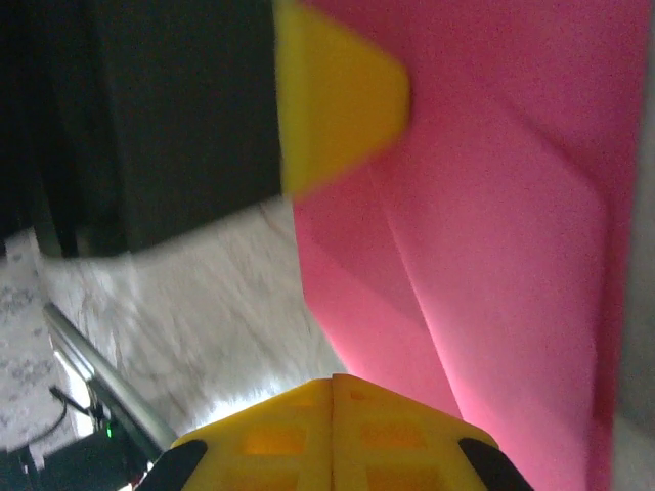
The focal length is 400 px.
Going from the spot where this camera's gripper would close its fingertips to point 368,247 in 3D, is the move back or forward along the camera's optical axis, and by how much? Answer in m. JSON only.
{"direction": "forward", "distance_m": 0.025}

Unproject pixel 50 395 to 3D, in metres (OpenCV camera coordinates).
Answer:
(-0.429, 0.230, 0.609)

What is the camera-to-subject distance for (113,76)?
2.65 inches

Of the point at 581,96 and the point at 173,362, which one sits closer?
the point at 581,96

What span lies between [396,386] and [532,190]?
72 millimetres

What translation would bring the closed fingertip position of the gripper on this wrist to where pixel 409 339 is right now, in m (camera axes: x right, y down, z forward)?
(0.022, -0.008, 0.022)

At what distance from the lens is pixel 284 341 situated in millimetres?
161

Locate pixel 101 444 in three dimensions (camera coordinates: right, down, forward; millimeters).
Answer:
(-204, 178, 355)

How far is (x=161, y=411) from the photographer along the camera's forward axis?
30.0cm

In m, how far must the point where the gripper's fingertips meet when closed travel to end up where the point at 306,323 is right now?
0.056

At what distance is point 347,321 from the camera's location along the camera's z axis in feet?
0.434

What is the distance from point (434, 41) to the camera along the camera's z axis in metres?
0.090

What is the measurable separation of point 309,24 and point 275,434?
7.3 centimetres

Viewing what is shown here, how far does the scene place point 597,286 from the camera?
79mm

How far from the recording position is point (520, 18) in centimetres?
7.7

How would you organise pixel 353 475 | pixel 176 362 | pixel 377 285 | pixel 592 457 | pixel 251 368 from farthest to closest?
1. pixel 176 362
2. pixel 251 368
3. pixel 377 285
4. pixel 592 457
5. pixel 353 475

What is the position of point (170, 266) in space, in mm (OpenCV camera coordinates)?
(-88, 11, 222)

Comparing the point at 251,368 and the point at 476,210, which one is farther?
the point at 251,368

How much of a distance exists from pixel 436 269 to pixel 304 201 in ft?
0.166

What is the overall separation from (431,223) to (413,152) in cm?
1.8

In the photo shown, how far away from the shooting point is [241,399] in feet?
0.660

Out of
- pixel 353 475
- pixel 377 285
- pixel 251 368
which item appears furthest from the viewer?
pixel 251 368

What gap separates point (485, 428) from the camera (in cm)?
10.5

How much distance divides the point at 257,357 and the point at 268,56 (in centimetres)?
14.0

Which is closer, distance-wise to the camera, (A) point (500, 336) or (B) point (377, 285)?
(A) point (500, 336)

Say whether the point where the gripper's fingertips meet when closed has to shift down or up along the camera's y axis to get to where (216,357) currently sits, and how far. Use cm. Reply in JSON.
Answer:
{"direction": "down", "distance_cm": 2.3}
